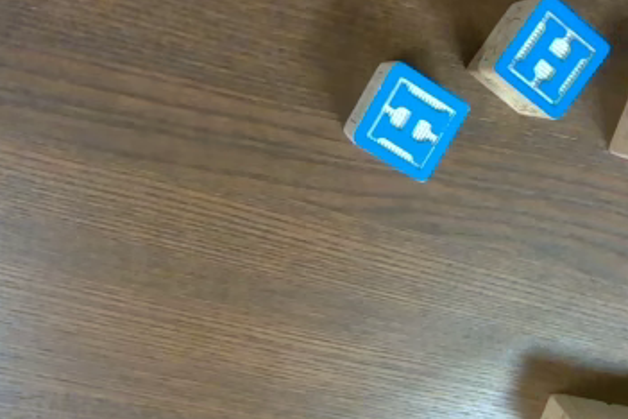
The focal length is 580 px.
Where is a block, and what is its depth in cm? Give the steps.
Position in the image: (539, 58)
Endpoints: (498, 25), (582, 89)
Span in pixels = sqrt((582 - 498)**2 + (89 - 25)**2) = 106 px
Actual span ~ 3.7 cm
Depth = focal length * actual span / span in pixels = 580 * 3.7 / 106 = 20.2 cm
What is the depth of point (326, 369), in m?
0.251
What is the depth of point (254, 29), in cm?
20.8
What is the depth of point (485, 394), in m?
0.265
